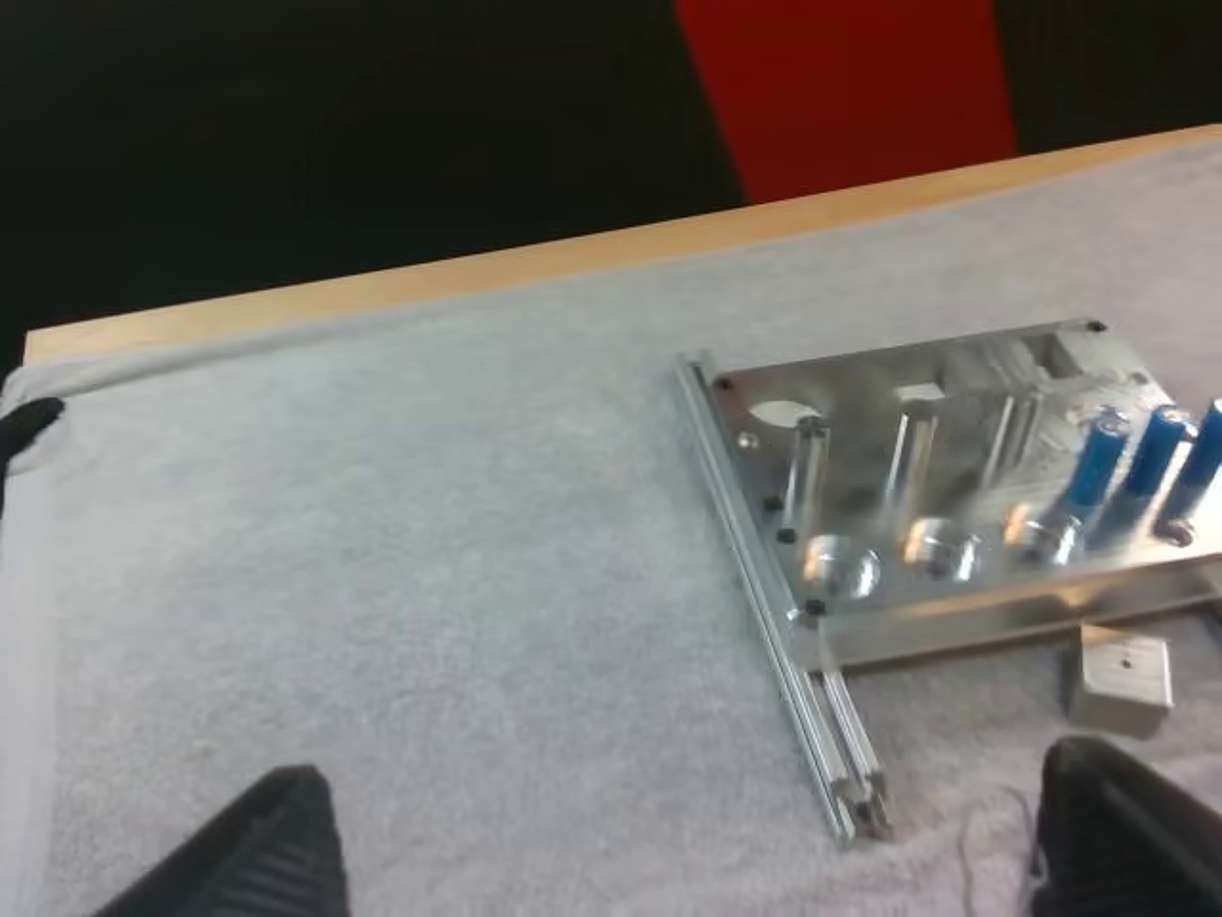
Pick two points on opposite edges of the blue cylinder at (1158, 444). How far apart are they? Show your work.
Actual size: about 4.7 cm
Opposite edges: (1137, 495), (1175, 407)
Apparent size = sqrt((1175 - 1137)^2 + (495 - 407)^2) = 96 px
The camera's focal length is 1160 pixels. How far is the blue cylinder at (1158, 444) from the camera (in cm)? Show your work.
Depth = focal length * actual size / apparent size = 1160 * 4.7 / 96 = 56.8 cm
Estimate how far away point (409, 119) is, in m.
1.069
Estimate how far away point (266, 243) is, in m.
1.111
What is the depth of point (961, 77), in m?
1.213
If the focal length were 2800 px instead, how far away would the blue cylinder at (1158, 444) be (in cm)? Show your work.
Depth = focal length * actual size / apparent size = 2800 * 4.7 / 96 = 137.1 cm
